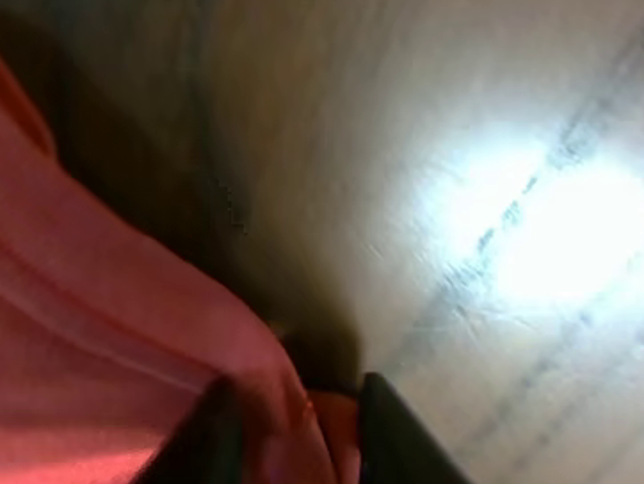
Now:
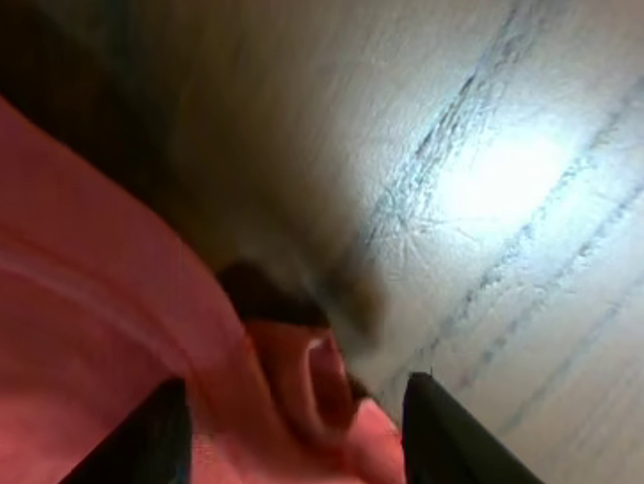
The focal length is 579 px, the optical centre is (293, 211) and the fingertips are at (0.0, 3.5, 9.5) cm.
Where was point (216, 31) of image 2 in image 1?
[291, 134]
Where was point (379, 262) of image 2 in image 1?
[438, 350]
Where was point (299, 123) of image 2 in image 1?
[366, 219]
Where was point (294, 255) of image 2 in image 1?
[355, 342]
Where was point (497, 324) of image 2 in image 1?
[554, 410]
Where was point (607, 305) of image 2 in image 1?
out of view
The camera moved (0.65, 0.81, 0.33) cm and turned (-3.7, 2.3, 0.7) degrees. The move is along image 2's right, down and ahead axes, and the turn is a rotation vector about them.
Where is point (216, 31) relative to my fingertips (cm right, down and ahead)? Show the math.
Match in image 1: (291, 134)
Lens distortion: small
Corrected for the turn = (291, 134) rotated by (3.7, -2.3, -0.7) degrees = (266, 96)
Shift in y = 96 - 31 = 65 px
Pixels from centre = 96 - 211 = -115 px
Depth = (focal length · move down - pixels from centre · move ahead) / shift = (579 · 0.81 - (-115) · 0.33) / 65 = (468.99 - (-37.95)) / 65 = 506.94 / 65 = 7.8 cm
Right of the camera = (x - centre x) · depth / focal length = (216 - 293) · 7.8 / 579 = -1.0 cm
Down from the camera = (y - centre y) · depth / focal length = (31 - 211) · 7.8 / 579 = -2.4 cm
From the fingertips = (right, down, depth) - fingertips = (-1.0, -2.4, 7.8) - (0.0, 3.5, 9.5) = (-1.0, -5.9, -1.7) cm
Between the fingers? no
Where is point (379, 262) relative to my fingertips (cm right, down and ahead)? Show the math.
Match in image 1: (438, 350)
Lens distortion: small
Corrected for the turn = (438, 350) rotated by (3.7, -2.3, -0.7) degrees = (413, 308)
Shift in y = 308 - 262 = 46 px
Pixels from centre = 308 - 211 = 97 px
Depth = (focal length · move down - pixels from centre · move ahead) / shift = (579 · 0.81 - 97 · 0.33) / 46 = (468.99 - 32.01) / 46 = 436.98 / 46 = 9.5 cm
Right of the camera = (x - centre x) · depth / focal length = (379 - 293) · 9.5 / 579 = 1.4 cm
Down from the camera = (y - centre y) · depth / focal length = (262 - 211) · 9.5 / 579 = 0.8 cm
From the fingertips = (right, down, depth) - fingertips = (1.4, 0.8, 9.5) - (0.0, 3.5, 9.5) = (1.4, -2.7, 0.0) cm
Between the fingers? no
